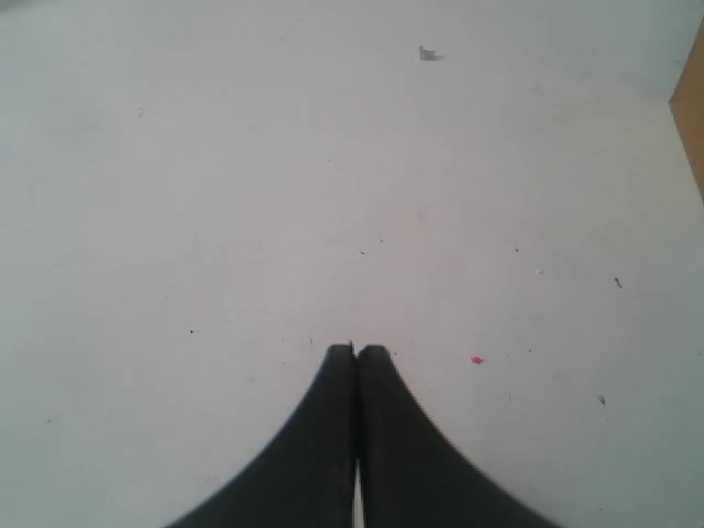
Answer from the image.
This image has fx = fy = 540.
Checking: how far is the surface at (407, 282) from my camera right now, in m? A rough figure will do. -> approx. 0.30 m
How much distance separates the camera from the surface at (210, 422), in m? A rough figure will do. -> approx. 0.25 m
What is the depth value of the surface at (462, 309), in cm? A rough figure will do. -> approx. 28 cm
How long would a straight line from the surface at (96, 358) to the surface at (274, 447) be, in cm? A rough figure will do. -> approx. 23 cm
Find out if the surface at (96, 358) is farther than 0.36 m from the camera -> no
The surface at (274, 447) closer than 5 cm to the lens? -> no
